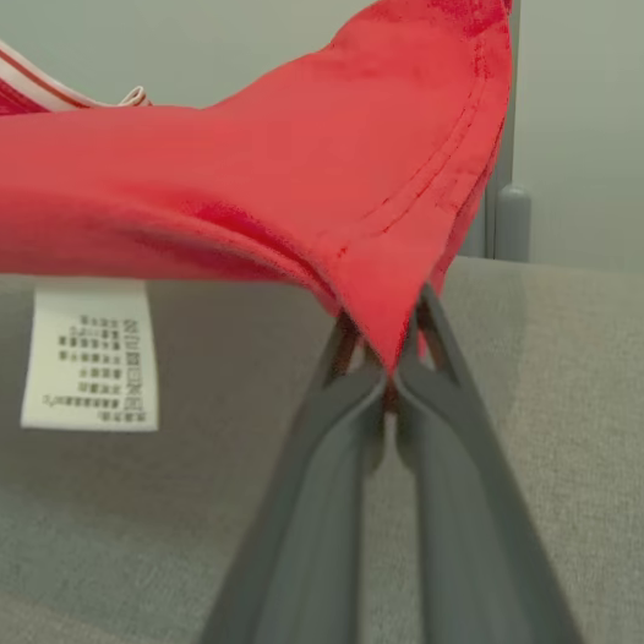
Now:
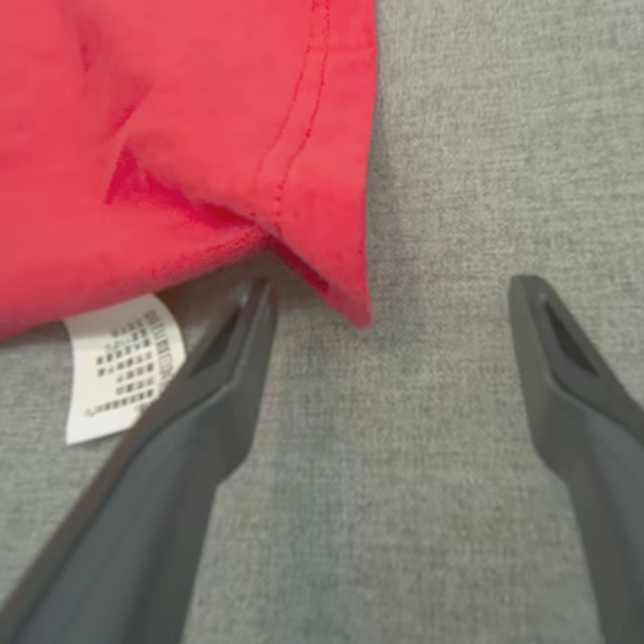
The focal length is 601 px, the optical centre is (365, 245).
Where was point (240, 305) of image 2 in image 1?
moved
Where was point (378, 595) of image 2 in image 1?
out of view
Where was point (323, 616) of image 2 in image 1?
out of view
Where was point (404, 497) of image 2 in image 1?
out of view
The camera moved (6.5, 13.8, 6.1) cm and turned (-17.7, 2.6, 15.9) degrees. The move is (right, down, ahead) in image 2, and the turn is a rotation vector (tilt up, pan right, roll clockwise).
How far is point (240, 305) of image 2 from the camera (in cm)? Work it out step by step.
Match in image 1: it moved, so can't triangulate
Estimated depth ≈ 9.5 cm
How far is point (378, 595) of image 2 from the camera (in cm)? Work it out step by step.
Match in image 1: out of view, so can't triangulate
Estimated depth ≈ 9.0 cm
